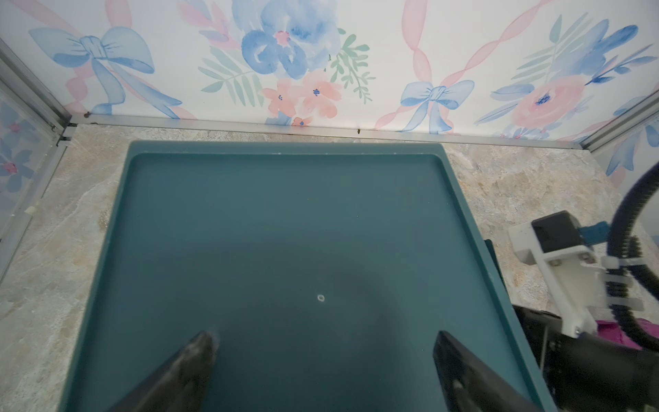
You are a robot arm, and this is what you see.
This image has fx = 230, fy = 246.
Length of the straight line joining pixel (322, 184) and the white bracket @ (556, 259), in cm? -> 20.6 cm
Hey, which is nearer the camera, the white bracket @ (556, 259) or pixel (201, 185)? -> Pixel (201, 185)
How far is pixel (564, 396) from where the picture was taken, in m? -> 0.158 m
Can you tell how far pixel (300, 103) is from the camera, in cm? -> 43.0 cm
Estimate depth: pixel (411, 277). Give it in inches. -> 4.9 in
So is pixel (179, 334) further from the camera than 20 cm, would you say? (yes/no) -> No
